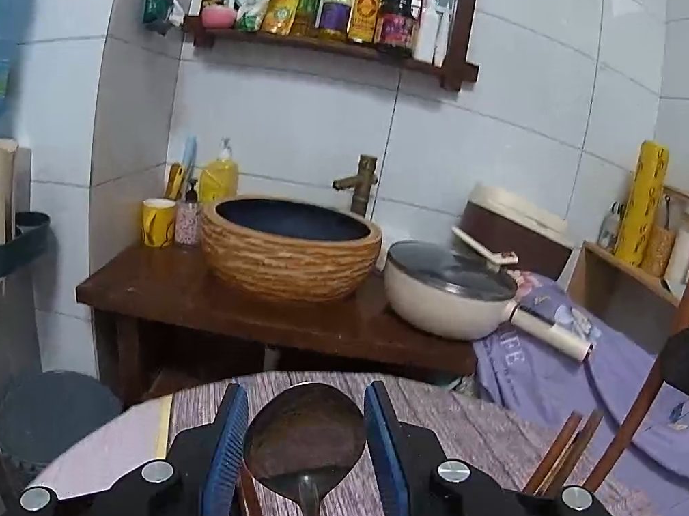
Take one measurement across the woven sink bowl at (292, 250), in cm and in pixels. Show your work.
Actual span ≈ 35.4 cm
Opposite edges: (200, 243), (378, 258)
Apparent span = √((378 - 200)² + (258 - 243)²) = 179 px
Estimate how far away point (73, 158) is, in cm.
70.8
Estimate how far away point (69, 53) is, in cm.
62.6
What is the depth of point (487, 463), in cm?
47.6
